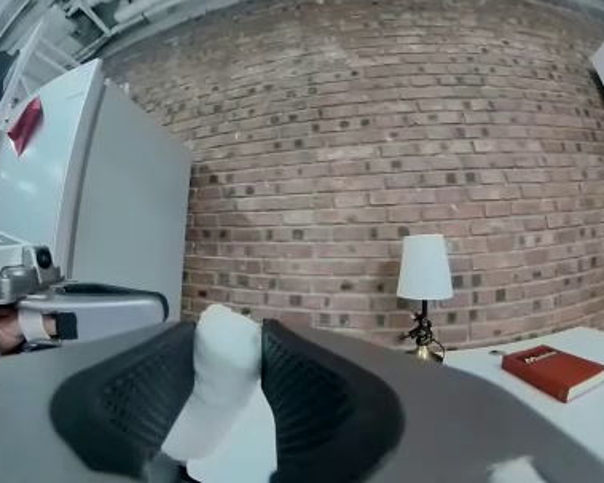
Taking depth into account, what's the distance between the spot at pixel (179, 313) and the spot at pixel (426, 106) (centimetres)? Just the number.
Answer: 128.1
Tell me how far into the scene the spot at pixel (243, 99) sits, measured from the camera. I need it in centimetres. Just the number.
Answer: 98.1
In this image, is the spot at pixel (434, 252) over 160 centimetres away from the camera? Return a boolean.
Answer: False
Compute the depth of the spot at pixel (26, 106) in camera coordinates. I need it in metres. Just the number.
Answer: 0.361
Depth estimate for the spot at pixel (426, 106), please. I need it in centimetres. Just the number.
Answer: 88.3
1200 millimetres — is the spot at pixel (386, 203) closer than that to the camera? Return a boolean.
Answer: True
